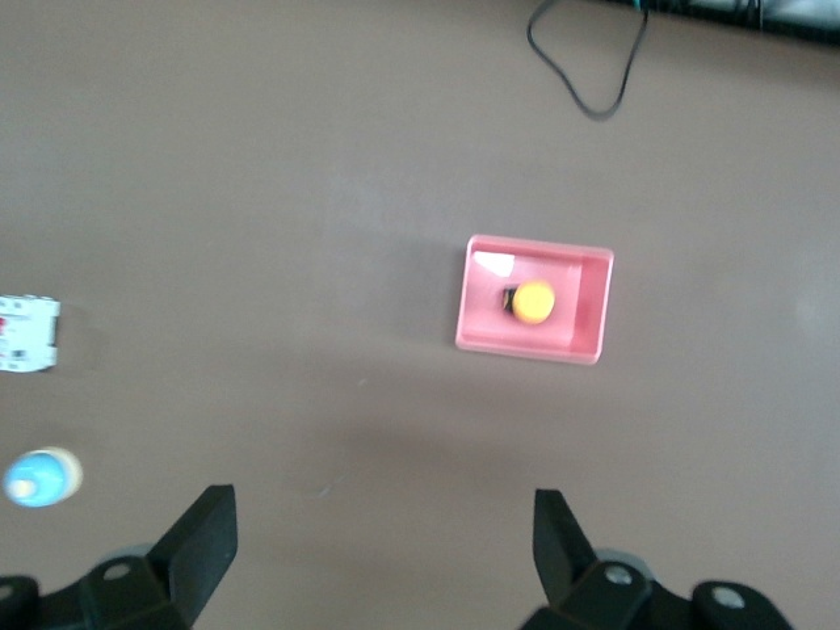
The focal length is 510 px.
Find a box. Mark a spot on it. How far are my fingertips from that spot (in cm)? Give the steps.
Where the fingertips would meet: pixel (389, 501), depth ≈ 16.4 cm
Box: pixel (526, 347), depth ≈ 53.4 cm
Ahead = object depth - fingertip depth = 53.4 - 16.4 = 37.0 cm
Right of the fingertips ≈ 12.0 cm
Down from the fingertips ≈ -2.8 cm
Distance = √(ahead² + right² + down²) = √(37.0² + 12.0² + (-2.8)²) = 39.0 cm
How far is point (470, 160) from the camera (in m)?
0.56
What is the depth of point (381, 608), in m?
0.59
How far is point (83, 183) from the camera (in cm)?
56.1
